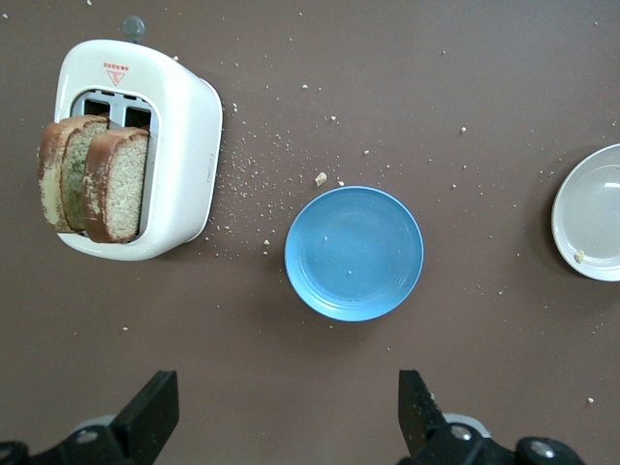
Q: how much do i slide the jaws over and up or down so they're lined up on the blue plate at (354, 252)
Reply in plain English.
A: 69 millimetres right and 5 millimetres up to line up with the blue plate at (354, 252).
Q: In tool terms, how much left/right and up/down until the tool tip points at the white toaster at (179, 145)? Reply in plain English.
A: Move 127 millimetres left and 136 millimetres up.
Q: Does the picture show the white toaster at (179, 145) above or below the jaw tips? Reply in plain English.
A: The white toaster at (179, 145) appears above the jaw tips in the picture.
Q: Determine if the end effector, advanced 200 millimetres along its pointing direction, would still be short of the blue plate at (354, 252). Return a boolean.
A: true
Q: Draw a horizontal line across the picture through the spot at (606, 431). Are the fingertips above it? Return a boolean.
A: True.
